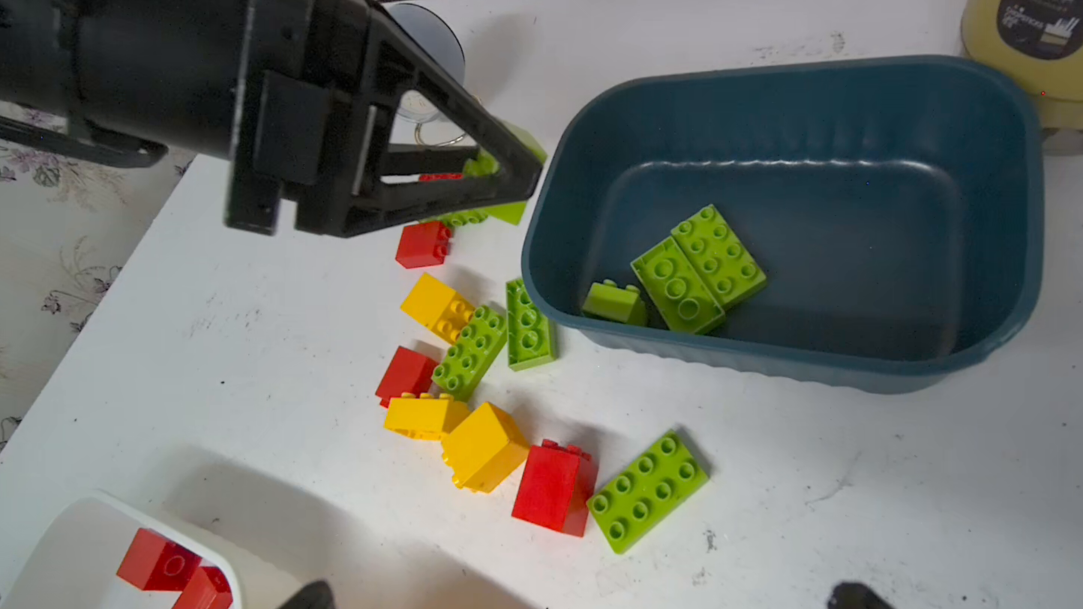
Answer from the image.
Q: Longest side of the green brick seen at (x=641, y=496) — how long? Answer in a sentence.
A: Lengthwise, the green brick seen at (x=641, y=496) comes in at around 62 mm.
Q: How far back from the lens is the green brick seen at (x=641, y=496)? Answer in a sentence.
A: The green brick seen at (x=641, y=496) appears at a camera distance of 276 mm.
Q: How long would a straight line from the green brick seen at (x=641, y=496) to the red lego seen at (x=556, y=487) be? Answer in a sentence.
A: A straight line from the green brick seen at (x=641, y=496) to the red lego seen at (x=556, y=487) would be 47 mm long.
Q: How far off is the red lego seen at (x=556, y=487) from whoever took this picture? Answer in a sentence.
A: From the look of it, the red lego seen at (x=556, y=487) is 274 mm from the camera.
